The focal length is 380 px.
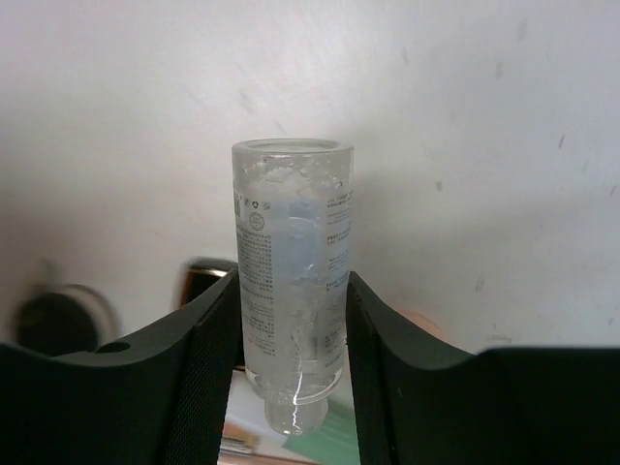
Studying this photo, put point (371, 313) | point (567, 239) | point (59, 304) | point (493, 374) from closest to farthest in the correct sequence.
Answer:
point (493, 374)
point (371, 313)
point (567, 239)
point (59, 304)

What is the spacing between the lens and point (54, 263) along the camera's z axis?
263mm

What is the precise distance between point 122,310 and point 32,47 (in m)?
0.18

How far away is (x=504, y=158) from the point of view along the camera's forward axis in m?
0.21

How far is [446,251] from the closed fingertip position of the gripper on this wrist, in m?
0.12

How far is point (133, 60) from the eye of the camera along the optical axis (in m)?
0.23

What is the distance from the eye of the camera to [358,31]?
0.21 meters

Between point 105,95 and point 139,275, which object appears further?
point 139,275

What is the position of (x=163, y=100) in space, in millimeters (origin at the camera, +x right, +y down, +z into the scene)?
(-90, -84, 230)

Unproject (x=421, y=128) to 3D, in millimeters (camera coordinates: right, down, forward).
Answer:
(64, -63, 215)

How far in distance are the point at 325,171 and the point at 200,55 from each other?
15.5cm

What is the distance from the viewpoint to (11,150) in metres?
0.25

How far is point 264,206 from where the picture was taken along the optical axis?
0.12 metres

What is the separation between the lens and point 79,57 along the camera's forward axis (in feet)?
0.76

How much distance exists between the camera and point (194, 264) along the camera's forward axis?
0.773 ft

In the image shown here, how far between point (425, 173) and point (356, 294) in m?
0.13

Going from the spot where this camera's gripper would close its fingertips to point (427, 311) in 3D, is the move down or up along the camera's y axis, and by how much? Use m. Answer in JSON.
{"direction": "down", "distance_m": 0.029}

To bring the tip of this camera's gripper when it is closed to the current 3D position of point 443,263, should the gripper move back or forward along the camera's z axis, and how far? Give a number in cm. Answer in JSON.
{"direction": "forward", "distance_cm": 8.1}

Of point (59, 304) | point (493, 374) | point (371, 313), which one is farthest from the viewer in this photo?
point (59, 304)

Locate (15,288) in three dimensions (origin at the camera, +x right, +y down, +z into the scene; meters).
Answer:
(-0.213, 0.036, 0.271)

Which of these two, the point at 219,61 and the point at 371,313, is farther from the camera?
the point at 219,61

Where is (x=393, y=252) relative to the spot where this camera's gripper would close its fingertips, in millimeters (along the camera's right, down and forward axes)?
(57, -8, 83)

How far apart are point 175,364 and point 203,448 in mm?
35

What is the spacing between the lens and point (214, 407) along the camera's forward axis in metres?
0.11

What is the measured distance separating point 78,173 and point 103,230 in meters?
0.04

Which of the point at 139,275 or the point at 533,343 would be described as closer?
the point at 533,343

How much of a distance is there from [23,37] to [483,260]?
0.31 metres
